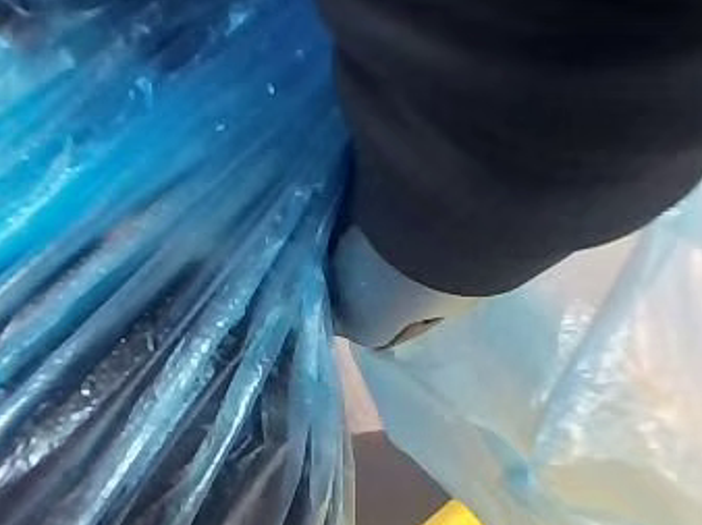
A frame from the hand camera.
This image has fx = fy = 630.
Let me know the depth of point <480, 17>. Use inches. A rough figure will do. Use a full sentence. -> The distance between the lens and point <480, 17> is 2 in.
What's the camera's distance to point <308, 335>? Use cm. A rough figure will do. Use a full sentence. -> From where the picture was taken, point <308, 335> is about 9 cm away.
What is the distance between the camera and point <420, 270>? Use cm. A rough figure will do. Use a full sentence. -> The estimated depth of point <420, 270> from the camera is 8 cm.
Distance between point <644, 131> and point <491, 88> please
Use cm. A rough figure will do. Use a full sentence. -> The distance from point <644, 131> to point <491, 88> is 2 cm.
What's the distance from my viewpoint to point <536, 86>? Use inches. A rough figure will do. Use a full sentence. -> From where the picture was taken, point <536, 86> is about 2 in away.
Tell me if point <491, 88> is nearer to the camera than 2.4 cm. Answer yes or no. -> no
